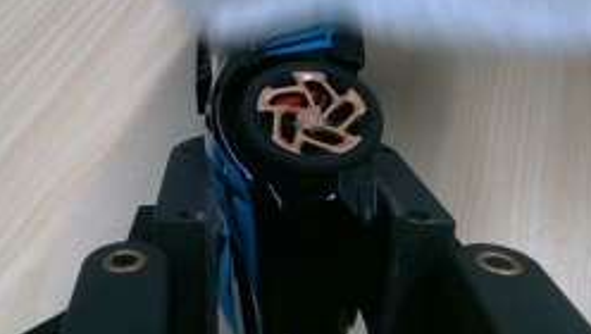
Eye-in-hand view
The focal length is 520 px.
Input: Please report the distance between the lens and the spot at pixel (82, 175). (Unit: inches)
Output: 5.8 inches or so.
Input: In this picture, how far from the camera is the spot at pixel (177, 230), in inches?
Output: About 2.8 inches.
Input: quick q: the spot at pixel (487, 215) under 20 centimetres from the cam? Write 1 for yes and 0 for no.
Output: 1
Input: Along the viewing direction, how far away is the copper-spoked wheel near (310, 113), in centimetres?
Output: The copper-spoked wheel near (310, 113) sits about 7.0 centimetres away.
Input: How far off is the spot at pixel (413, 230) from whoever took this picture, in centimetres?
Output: The spot at pixel (413, 230) sits about 7.3 centimetres away.
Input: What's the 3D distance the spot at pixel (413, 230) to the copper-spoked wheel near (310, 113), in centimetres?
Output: The distance is about 2.1 centimetres.
